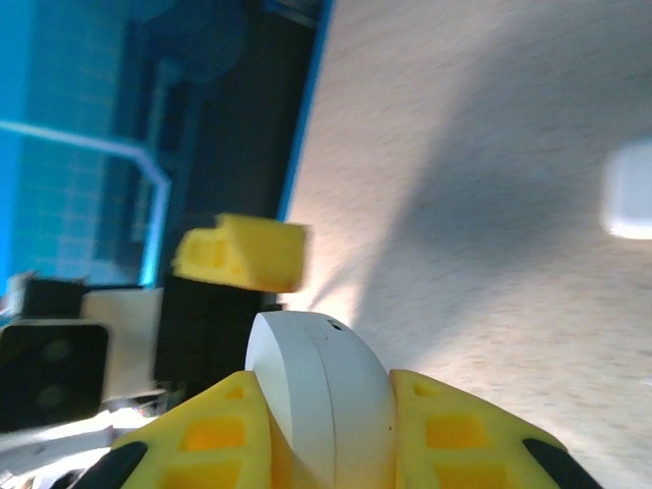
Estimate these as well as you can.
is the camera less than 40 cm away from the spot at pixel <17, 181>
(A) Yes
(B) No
B
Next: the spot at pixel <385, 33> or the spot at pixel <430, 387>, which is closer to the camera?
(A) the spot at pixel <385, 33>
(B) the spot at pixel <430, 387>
B
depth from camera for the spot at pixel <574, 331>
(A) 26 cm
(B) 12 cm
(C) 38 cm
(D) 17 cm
A
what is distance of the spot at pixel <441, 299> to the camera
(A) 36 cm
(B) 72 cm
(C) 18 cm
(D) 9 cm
A
